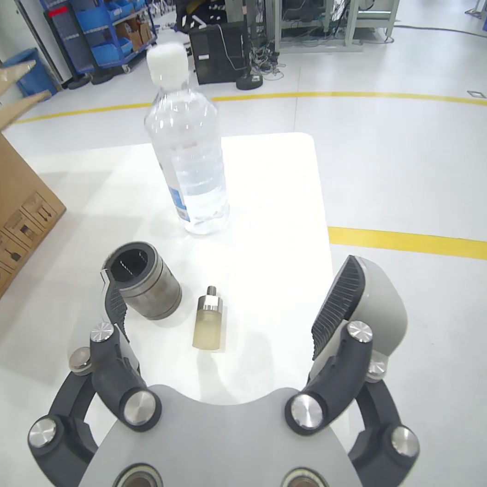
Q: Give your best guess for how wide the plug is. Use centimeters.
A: Edge to edge, the plug spans 2.4 cm.
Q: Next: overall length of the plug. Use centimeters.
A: The true length of the plug, not its pixel size, is 5.8 cm.
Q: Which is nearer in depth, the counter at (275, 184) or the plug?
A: Comparing the counter with the plug, the nearer to the camera is the plug.
